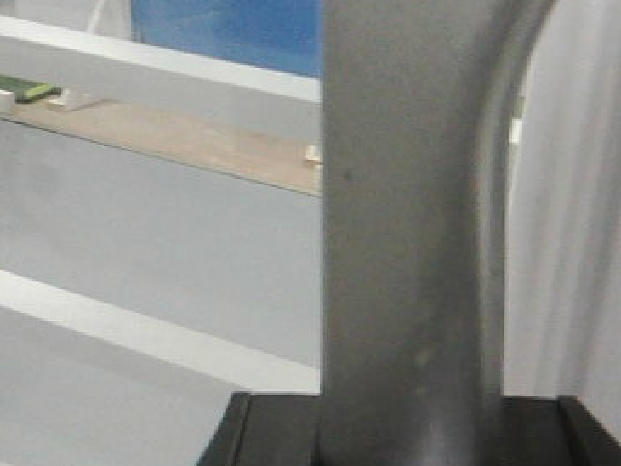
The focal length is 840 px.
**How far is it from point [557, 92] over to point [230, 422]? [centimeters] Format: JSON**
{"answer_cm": 14.0}

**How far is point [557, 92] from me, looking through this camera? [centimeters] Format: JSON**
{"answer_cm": 20.6}

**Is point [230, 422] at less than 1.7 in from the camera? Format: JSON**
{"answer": false}

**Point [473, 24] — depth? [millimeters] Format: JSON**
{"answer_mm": 69}

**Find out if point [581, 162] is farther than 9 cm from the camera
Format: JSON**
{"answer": true}

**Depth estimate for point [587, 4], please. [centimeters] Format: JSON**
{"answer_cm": 19.5}

